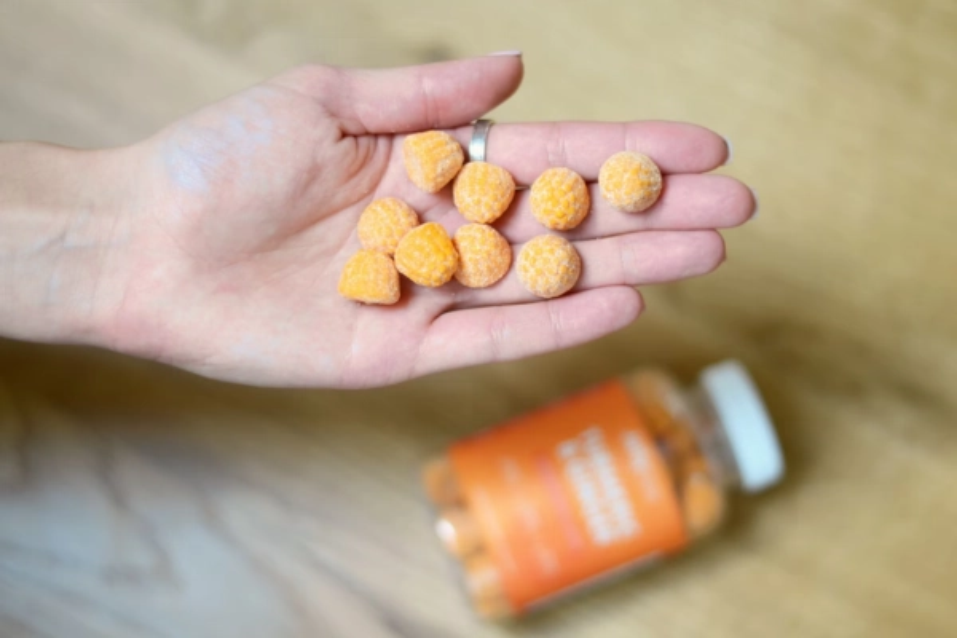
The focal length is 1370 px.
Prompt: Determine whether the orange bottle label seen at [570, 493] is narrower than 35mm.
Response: no

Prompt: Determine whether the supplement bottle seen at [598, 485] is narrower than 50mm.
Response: no

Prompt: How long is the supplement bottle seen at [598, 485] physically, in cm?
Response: 12.1cm

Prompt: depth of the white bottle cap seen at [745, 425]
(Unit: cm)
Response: 47.4cm

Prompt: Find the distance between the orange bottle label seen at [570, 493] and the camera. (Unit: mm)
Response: 469mm

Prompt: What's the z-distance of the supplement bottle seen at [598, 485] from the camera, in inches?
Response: 18.4in

